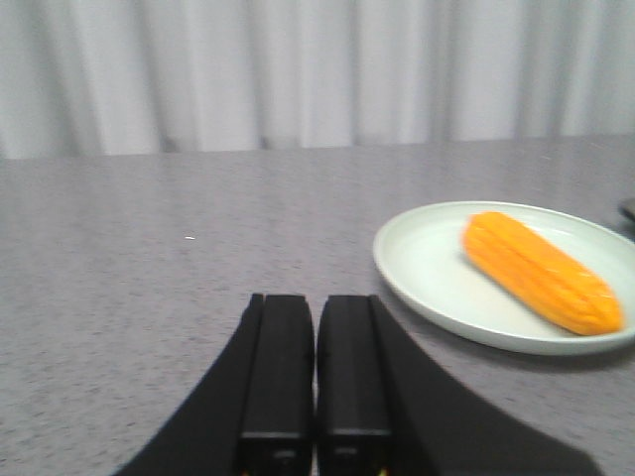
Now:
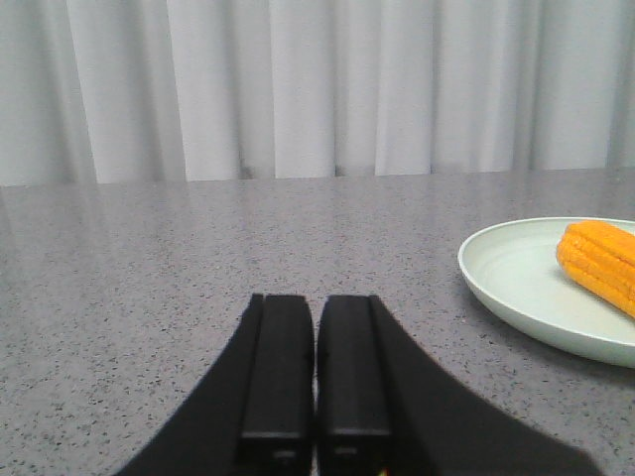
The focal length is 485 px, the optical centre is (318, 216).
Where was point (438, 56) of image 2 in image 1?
[360, 28]
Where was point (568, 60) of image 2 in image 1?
[480, 36]
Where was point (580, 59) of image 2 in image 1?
[492, 36]
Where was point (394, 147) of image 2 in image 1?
[319, 119]
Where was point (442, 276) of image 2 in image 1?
[362, 262]
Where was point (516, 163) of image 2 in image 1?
[433, 134]
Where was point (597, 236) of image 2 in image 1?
[495, 227]
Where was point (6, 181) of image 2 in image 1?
out of view
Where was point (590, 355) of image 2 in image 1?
[483, 343]
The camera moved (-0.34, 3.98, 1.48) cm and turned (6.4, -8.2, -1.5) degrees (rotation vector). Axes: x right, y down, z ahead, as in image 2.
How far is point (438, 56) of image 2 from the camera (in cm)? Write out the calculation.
Same point in image 1: (360, 28)
Lens distortion: small
Without the rotation = (360, 28) rotated by (-6.4, 8.2, 1.5) degrees = (433, 87)
Shift in y = 87 - 56 = 31 px
Pixels from centre = 87 - 216 = -129 px
Depth = (focal length * move down - pixels from centre * move ahead) / shift = (485 * 3.98 - (-129) * 1.48) / 31 = (1930.3 - (-190.92)) / 31 = 2121.22 / 31 = 68.4 cm
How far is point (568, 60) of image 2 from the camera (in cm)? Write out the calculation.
Same point in image 1: (480, 36)
Lens distortion: small
Without the rotation = (480, 36) rotated by (-6.4, 8.2, 1.5) degrees = (558, 92)
Shift in y = 92 - 60 = 32 px
Pixels from centre = 92 - 216 = -124 px
Depth = (focal length * move down - pixels from centre * move ahead) / shift = (485 * 3.98 - (-124) * 1.48) / 32 = (1930.3 - (-183.52)) / 32 = 2113.82 / 32 = 66.1 cm
